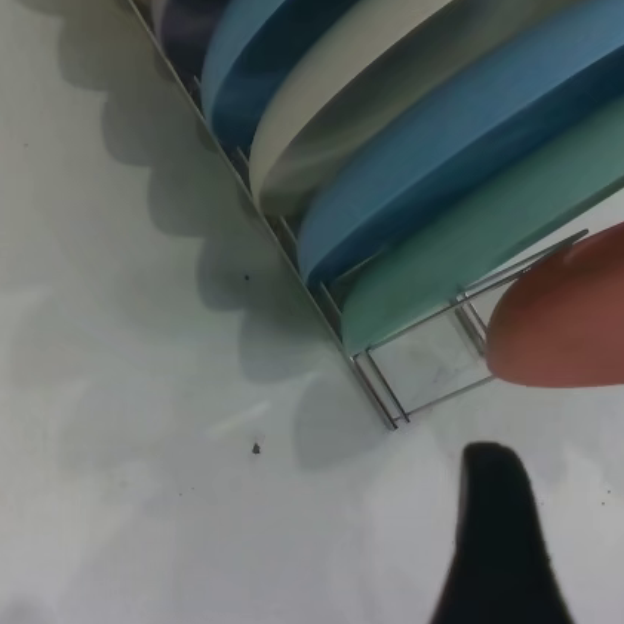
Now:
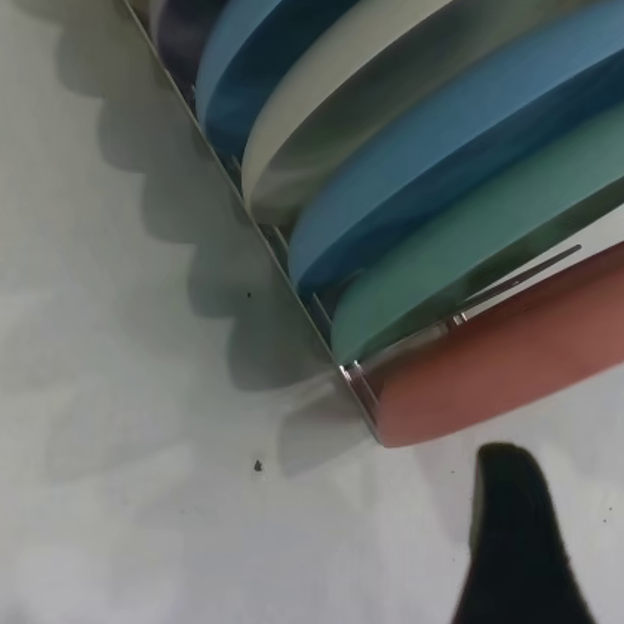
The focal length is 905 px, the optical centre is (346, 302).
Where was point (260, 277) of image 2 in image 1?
[265, 267]
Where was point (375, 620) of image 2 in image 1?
[382, 604]
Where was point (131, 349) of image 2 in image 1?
[139, 339]
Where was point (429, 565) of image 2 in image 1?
[434, 550]
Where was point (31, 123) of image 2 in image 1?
[37, 116]
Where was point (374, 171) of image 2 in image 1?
[380, 163]
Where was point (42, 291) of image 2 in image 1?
[50, 283]
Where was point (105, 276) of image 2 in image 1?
[113, 267]
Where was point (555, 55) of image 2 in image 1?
[560, 47]
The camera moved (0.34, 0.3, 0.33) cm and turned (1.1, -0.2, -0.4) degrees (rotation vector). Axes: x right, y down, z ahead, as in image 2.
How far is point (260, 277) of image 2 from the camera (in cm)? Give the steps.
Match in image 1: (265, 267)
Lens distortion: small
With the camera's turn undone = (265, 267) rotated by (-1.1, 0.2, 0.4) degrees = (268, 284)
Parallax in x = 268 - 260 = 8 px, too small to triangulate
Estimated depth: about 42.2 cm
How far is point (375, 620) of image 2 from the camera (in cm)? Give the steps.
Match in image 1: (382, 604)
Lens distortion: small
With the camera's turn undone = (382, 604) rotated by (-1.1, 0.2, 0.4) degrees = (383, 624)
Parallax in x = 383 - 375 = 8 px, too small to triangulate
Estimated depth: about 39.7 cm
